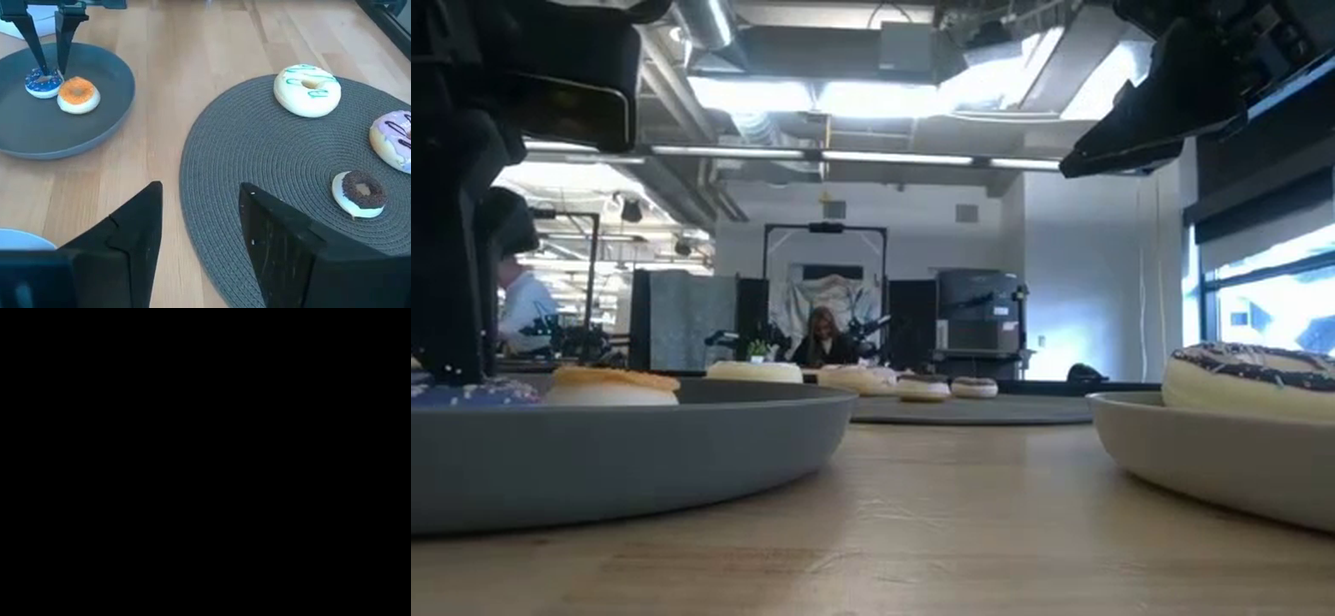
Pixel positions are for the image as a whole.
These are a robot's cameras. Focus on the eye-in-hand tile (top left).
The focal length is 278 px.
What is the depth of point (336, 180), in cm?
28.7
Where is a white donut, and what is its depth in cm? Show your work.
Location: (306, 89)
Edges: (278, 76), (336, 105)
Apparent size = √((336 - 278)² + (105 - 76)²) = 65 px
Physical size ≈ 8.2 cm
Distance from the camera = focal length · physical size / apparent size = 278 · 8.2 / 65 = 35.1 cm
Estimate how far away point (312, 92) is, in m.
0.344
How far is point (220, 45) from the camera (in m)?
0.456
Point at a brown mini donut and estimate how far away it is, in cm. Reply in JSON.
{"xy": [359, 190], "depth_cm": 27.4}
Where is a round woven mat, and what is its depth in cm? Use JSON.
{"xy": [263, 154], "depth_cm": 31.8}
